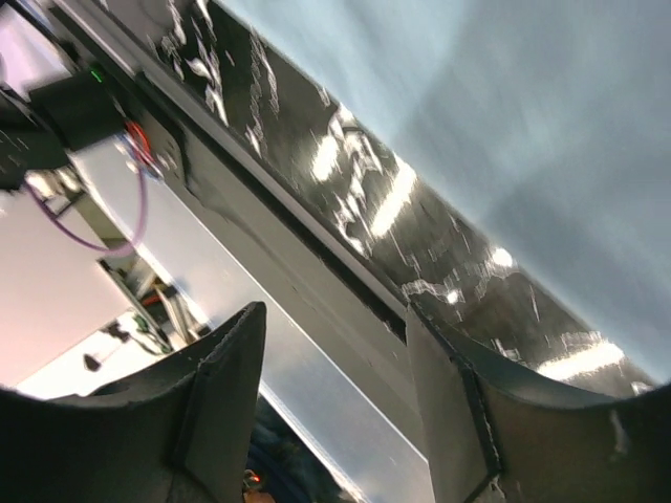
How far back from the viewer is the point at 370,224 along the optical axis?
8.81 inches

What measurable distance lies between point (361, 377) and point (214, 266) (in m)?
0.234

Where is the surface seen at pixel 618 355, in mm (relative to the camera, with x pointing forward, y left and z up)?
(159, -109, -39)

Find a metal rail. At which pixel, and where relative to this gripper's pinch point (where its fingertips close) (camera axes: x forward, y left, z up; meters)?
(315, 346), offset (0.247, 0.022, -0.068)

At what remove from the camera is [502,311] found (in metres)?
0.190

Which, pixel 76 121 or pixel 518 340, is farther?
pixel 76 121

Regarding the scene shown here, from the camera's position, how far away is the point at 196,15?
0.226m

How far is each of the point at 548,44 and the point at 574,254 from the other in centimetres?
7.0

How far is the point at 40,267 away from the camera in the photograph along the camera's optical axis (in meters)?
1.961

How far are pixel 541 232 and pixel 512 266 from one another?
2.6 centimetres

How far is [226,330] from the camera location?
0.368 ft

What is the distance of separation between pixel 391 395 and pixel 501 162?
0.775ft

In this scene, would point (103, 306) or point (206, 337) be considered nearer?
point (206, 337)

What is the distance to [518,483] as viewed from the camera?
0.206 feet

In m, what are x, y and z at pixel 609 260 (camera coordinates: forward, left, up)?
(0.136, -0.090, -0.001)

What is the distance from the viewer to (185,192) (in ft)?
1.304

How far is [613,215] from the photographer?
0.127 m
